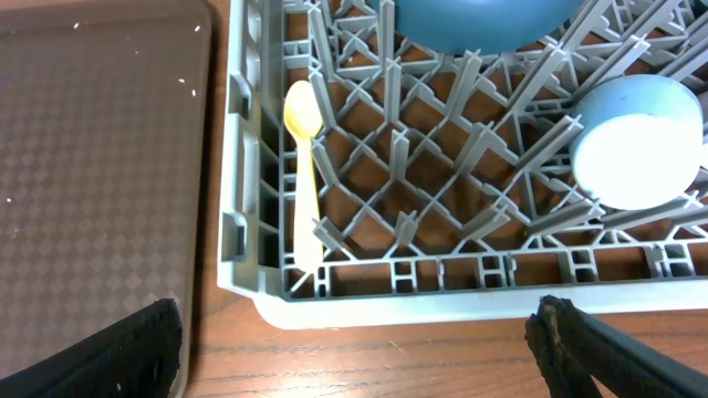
Q: Which way, up or down in the wrist camera picture, should the jaws move so they point straight at the light blue cup at (x=635, y=148)?
A: Up.
Q: Where do I need to move, side to side and up and down, to be pointing at the spoon at (x=301, y=114)?
A: Left: 4.3 cm and up: 0.9 cm.
Q: How much more must the gripper move forward for its fingers to be level with the light blue cup at (x=635, y=148)?
A: Around 11.7 cm.
Q: Sideways, where's the light blue cup at (x=635, y=148) compared to the fingertips?
A: Right: 15.5 cm.
Q: how much further forward from fingertips to the spoon at (x=301, y=114)
A: Around 23.1 cm.
